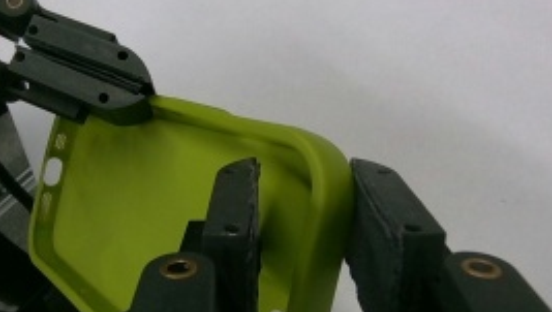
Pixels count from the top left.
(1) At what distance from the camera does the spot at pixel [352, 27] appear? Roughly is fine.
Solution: 28 centimetres
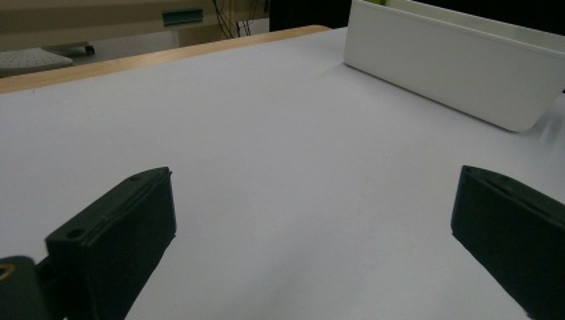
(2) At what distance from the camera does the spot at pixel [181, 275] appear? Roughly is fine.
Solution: 17 centimetres
